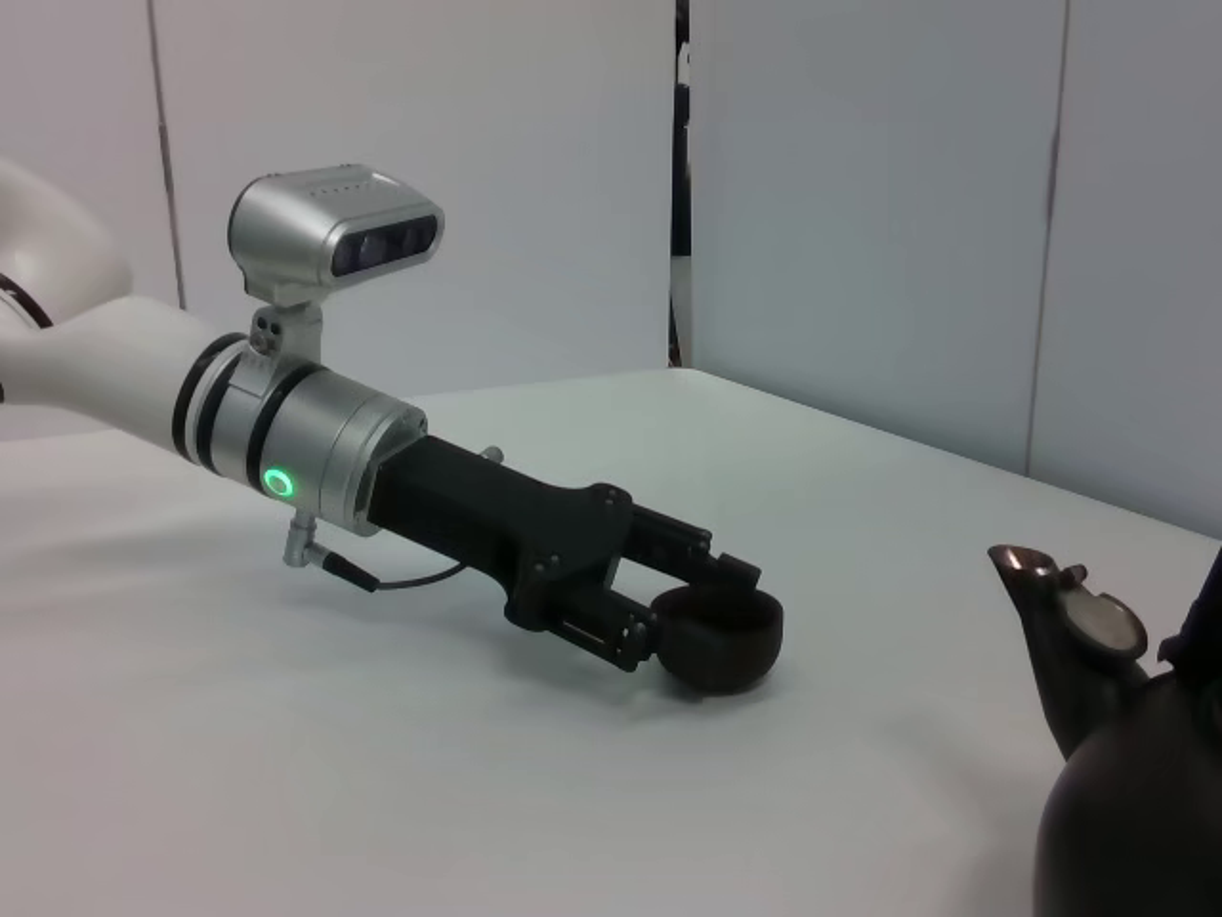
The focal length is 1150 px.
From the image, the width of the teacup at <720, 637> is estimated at 4.8 centimetres.
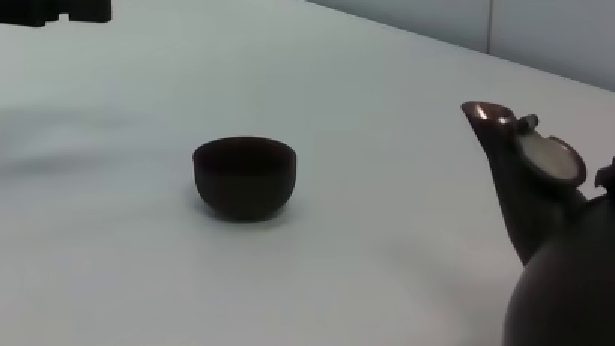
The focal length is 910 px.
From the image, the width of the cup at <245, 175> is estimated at 4.8 centimetres.
